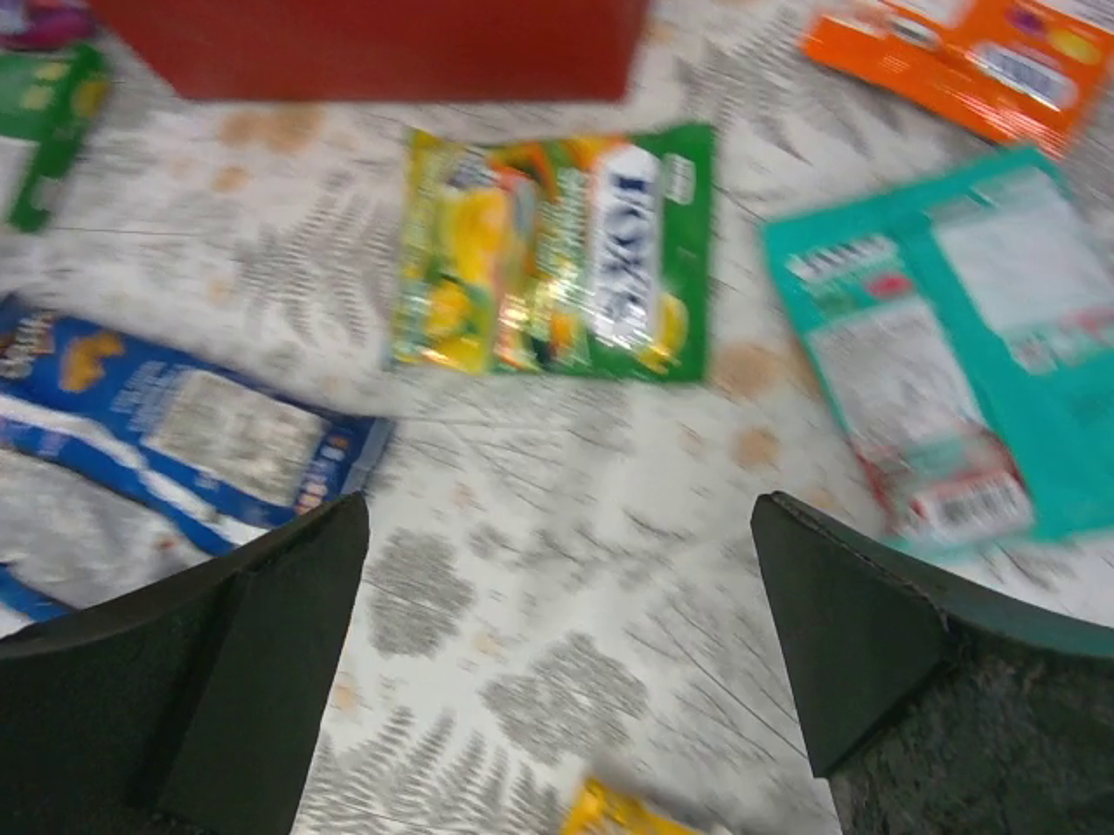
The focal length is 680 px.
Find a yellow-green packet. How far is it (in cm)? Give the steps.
Location: (557, 253)
Edges: (402, 242), (710, 253)
Apparent size = √((710 − 402)² + (253 − 242)²) = 308 px
Actual size ≈ 16.0 cm
Depth = focal length × actual size ÷ apparent size = 680 × 16.0 ÷ 308 = 35.3 cm
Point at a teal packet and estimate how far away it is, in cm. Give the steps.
Location: (949, 373)
Edges: (912, 182), (1023, 538)
Apparent size = √((1023 − 912)² + (538 − 182)²) = 373 px
Actual size ≈ 16.8 cm
Depth = focal length × actual size ÷ apparent size = 680 × 16.8 ÷ 373 = 30.6 cm
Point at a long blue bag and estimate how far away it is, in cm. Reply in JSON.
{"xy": [176, 427], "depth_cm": 36.4}
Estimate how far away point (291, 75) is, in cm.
41.4
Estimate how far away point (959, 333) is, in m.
0.286
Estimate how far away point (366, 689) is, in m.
0.333
